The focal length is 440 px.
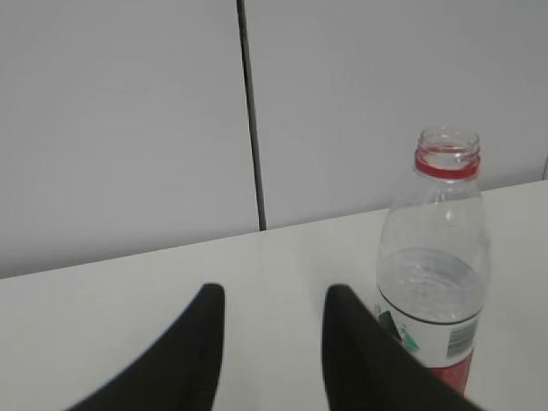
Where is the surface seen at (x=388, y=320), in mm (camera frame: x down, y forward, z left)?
(75, 294, -75)

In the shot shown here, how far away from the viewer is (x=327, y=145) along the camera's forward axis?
0.535 meters

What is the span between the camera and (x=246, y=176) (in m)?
0.533

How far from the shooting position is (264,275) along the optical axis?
486mm

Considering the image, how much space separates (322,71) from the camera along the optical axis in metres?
0.484

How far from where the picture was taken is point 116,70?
43.9cm

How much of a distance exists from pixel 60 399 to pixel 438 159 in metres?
0.333

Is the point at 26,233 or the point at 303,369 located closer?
the point at 303,369

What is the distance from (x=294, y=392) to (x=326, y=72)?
324 millimetres

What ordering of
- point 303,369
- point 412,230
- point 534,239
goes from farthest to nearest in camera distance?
1. point 534,239
2. point 303,369
3. point 412,230

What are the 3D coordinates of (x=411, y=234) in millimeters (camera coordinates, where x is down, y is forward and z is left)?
(17, 266, -82)

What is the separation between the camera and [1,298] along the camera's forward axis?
1.513 ft

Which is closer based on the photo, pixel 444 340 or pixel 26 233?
pixel 444 340

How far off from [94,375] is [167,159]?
233 millimetres

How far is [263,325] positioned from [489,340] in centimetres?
19.6

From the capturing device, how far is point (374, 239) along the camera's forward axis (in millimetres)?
531

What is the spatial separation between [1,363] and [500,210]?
56.3 centimetres

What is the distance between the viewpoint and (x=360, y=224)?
56.2cm

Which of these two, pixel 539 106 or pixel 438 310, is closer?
pixel 438 310

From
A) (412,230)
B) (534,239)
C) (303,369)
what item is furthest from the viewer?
(534,239)

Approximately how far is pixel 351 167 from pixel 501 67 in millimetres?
216

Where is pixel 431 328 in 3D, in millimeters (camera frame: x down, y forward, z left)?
(74, 274, -96)

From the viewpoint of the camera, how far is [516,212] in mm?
560
